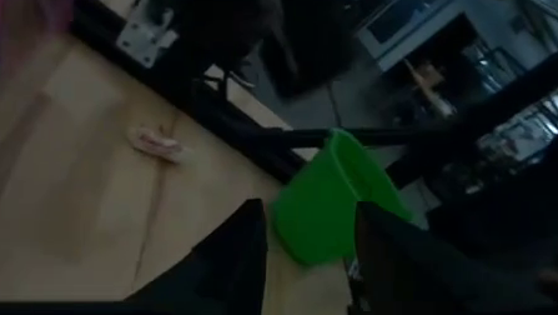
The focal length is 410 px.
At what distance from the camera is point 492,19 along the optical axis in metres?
5.01

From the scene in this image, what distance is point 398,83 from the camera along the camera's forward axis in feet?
17.64

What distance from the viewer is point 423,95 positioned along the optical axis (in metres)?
5.07

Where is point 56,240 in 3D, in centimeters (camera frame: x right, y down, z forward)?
(-16.9, 6.3, 30.6)

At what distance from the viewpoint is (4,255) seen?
0.27 metres

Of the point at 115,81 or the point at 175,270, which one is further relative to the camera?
the point at 115,81

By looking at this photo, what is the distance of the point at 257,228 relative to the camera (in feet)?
0.29

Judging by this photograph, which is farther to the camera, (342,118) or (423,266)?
(342,118)

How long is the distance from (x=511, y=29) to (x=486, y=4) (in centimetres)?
43.5

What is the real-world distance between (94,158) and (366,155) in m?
0.36

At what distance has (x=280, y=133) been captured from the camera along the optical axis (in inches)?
23.58

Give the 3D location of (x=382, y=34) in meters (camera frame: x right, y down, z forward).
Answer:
(1.373, -1.633, 5.337)

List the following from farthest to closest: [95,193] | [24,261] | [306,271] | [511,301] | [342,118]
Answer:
[342,118] → [306,271] → [95,193] → [24,261] → [511,301]

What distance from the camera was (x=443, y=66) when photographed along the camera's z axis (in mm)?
5213

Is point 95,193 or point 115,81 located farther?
point 115,81

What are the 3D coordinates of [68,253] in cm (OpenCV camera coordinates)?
(-16.1, 7.3, 30.6)

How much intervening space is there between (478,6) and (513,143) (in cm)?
182.1

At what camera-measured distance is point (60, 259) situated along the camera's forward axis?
0.30m

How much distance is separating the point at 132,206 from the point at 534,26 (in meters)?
5.75

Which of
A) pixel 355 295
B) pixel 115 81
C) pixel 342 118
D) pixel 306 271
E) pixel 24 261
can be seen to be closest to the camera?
pixel 24 261

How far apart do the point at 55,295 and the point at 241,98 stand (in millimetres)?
464

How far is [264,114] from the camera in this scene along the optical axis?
28.50 inches

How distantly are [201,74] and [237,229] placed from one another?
1.535 ft
